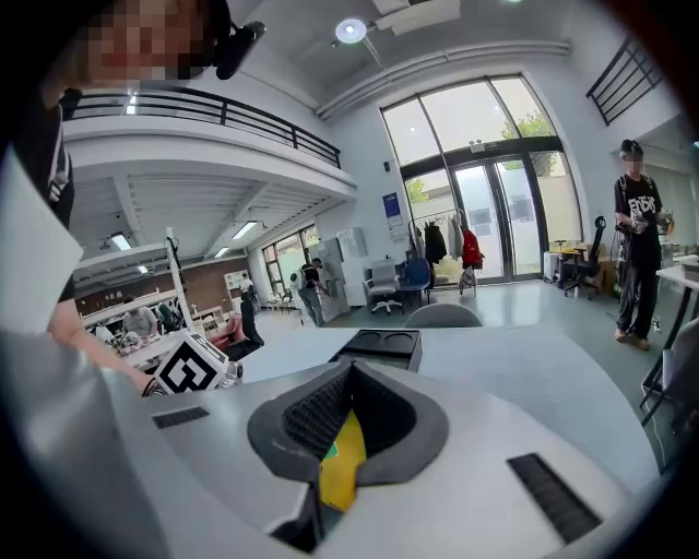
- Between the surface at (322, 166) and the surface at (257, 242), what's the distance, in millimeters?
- 3687 millimeters
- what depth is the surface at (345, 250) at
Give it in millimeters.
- 3524 millimeters
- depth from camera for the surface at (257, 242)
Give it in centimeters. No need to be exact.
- 493 centimeters
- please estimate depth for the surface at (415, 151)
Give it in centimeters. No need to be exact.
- 282 centimeters
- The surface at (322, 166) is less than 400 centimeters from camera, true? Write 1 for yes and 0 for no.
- 1
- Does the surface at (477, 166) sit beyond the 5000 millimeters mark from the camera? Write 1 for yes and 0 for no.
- 0
